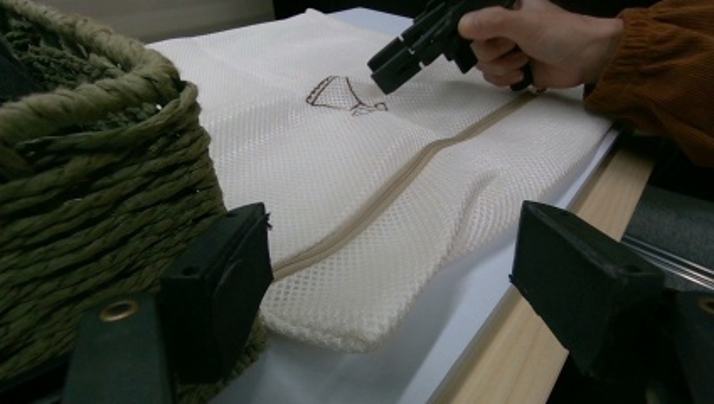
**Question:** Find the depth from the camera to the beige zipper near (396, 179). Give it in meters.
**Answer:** It's roughly 0.246 meters from the lens.

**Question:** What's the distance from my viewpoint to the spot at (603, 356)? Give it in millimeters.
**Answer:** About 70 millimeters from the camera.

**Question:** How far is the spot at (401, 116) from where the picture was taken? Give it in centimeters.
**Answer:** 31.9 centimeters.

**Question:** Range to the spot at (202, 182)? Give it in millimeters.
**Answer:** I'd estimate 93 millimeters.

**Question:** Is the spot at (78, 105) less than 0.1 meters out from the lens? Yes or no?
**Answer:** yes

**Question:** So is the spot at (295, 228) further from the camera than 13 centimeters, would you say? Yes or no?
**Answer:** yes

